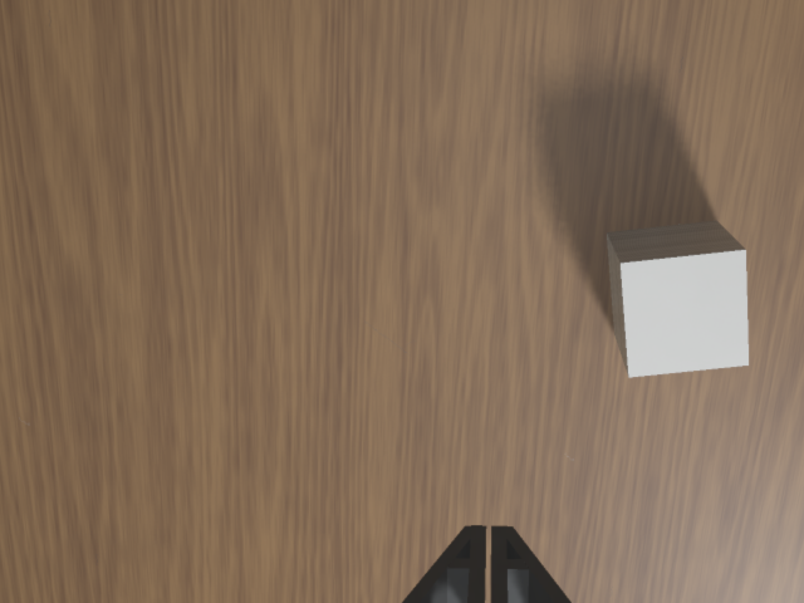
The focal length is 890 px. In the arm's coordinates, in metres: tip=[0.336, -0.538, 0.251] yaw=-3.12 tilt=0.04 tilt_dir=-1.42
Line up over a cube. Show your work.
Cube: at (679, 298)
Where the gripper would land: (495, 262)
Error right in the picture ≈ 0.063 m
Error up in the picture ≈ 0.001 m
Picture right, in the arm's axes = (cos(yaw), sin(yaw)) = (cos(-3.12), sin(-3.12)) = (-1.000, -0.022)
Picture up, in the arm's axes = (-sin(yaw), cos(yaw)) = (0.022, -1.000)
Move = error right × picture right + error up × picture up = 0.063 × (-1.000, -0.022) + 0.001 × (0.022, -1.000) = (-0.063, -0.002) m
New position = tip + move = (0.336, -0.538) + (-0.063, -0.002) = (0.273, -0.540) m
Length of the move = √((-0.063)² + (-0.002)²) = 0.063 m
Lined up to begin with (within 0.02 m)? 0.063 ≥ 0.02, so no
